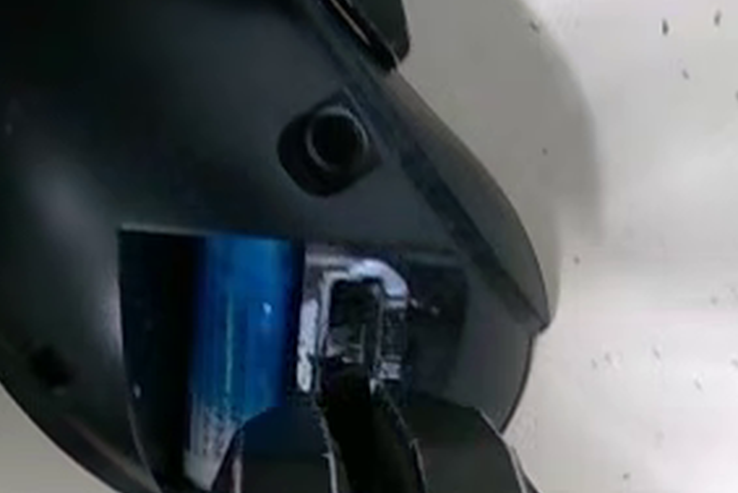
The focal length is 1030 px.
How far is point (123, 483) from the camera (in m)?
0.120
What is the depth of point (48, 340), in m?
0.109
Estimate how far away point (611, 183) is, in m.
0.122
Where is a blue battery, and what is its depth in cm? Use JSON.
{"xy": [249, 275], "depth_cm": 10.8}
